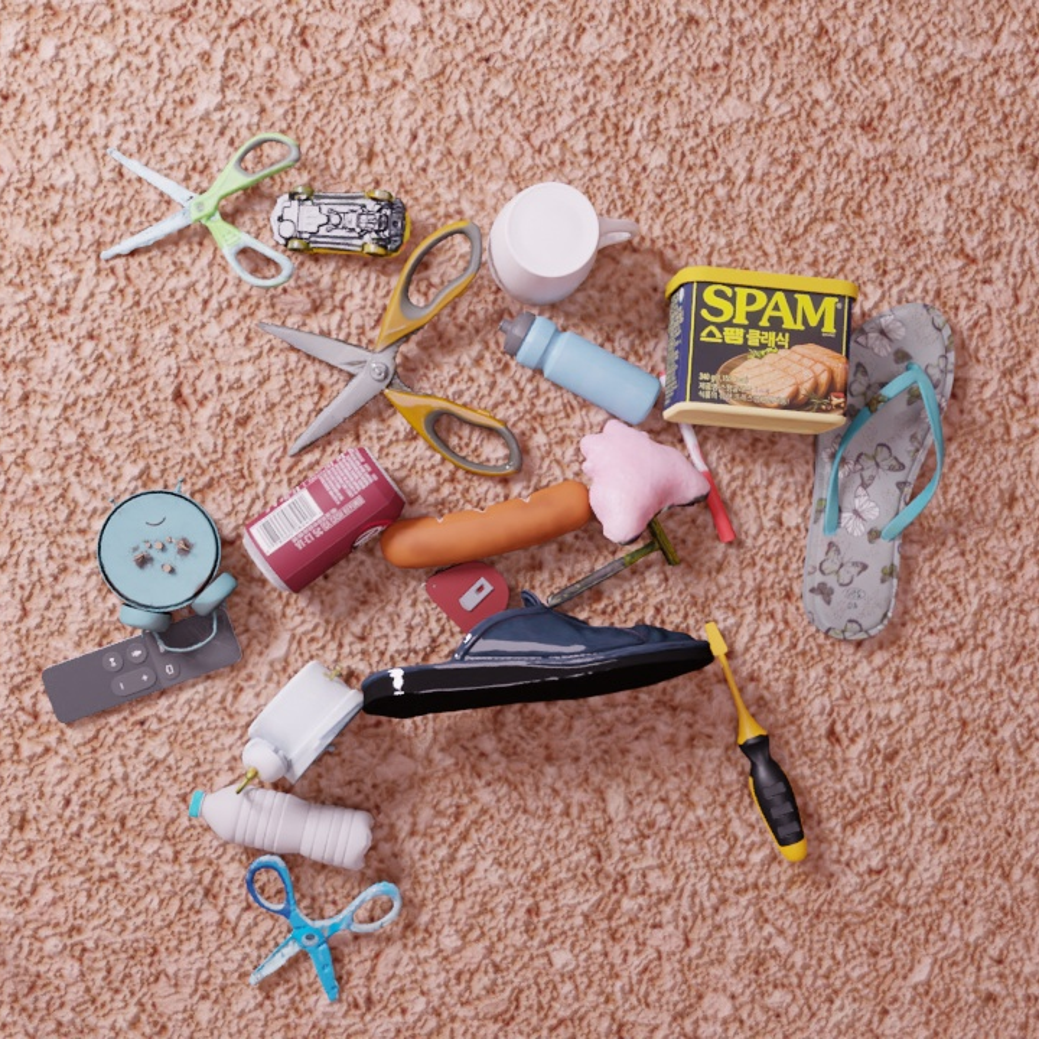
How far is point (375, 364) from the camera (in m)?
0.98
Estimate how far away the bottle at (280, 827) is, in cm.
99.3
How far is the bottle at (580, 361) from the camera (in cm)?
100.4
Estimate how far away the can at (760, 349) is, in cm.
99.1
